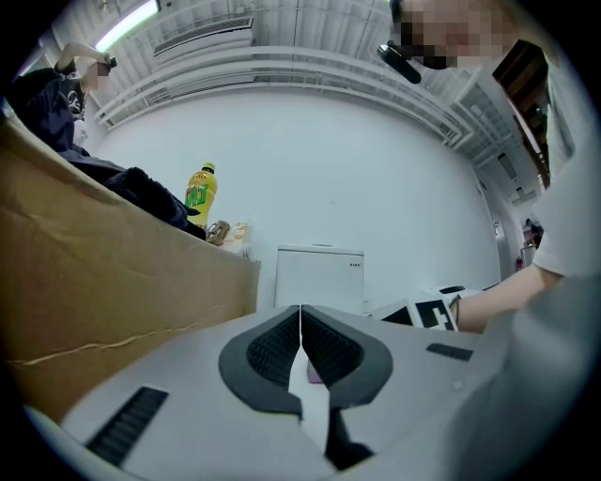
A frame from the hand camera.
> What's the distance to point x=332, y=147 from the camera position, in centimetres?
around 96.5 centimetres
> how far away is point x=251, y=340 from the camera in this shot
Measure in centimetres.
around 6.0 centimetres
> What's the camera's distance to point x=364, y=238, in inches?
around 32.5 inches
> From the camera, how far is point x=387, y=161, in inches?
around 39.8 inches
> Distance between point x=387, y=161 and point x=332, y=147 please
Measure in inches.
around 19.6 inches
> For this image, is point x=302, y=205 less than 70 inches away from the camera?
yes
